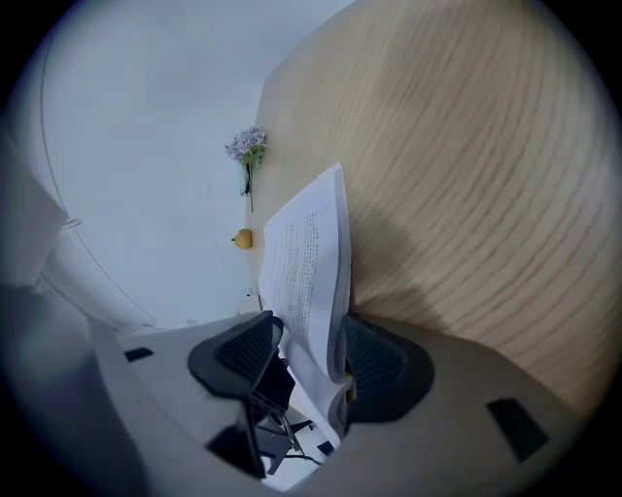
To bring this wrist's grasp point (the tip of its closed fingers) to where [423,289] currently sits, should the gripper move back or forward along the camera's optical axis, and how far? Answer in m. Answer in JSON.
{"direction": "back", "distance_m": 0.045}

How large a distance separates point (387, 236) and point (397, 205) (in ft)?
0.061

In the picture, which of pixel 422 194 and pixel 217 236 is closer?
pixel 422 194

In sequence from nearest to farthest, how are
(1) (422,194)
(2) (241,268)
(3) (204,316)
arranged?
(1) (422,194), (2) (241,268), (3) (204,316)

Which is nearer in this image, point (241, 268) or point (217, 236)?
point (217, 236)

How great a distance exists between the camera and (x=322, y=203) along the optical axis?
126mm

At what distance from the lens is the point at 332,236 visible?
111 mm

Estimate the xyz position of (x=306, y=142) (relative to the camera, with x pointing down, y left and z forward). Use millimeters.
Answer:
(-122, 4, 155)

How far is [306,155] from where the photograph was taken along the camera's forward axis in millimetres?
157

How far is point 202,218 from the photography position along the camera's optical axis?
2.607ft

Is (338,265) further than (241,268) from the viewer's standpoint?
No

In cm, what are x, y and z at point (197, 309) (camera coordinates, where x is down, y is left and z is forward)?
(77.3, 132.3, 140.1)

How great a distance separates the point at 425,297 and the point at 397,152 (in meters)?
0.079

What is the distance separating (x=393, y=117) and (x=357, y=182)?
0.160 feet

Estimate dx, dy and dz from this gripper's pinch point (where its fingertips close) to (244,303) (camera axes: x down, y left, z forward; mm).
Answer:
(171, 239, 396)

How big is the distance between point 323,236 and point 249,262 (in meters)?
0.819

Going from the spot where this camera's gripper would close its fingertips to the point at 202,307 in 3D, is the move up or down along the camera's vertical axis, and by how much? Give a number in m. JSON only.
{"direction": "down", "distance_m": 0.688}

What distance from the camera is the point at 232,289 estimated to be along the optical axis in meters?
1.414

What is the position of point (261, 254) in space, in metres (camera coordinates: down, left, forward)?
(0.034, 0.148, 0.440)

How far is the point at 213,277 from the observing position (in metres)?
1.173

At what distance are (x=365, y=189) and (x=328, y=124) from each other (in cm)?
8.6

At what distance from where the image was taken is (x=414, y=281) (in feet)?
0.217

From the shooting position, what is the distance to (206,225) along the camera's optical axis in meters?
0.837

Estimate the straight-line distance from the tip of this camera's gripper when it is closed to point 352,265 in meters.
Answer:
0.054

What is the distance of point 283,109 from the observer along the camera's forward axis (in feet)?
0.736

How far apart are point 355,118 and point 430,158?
7.0 centimetres

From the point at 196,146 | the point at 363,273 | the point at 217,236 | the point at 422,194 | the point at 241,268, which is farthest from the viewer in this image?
the point at 241,268
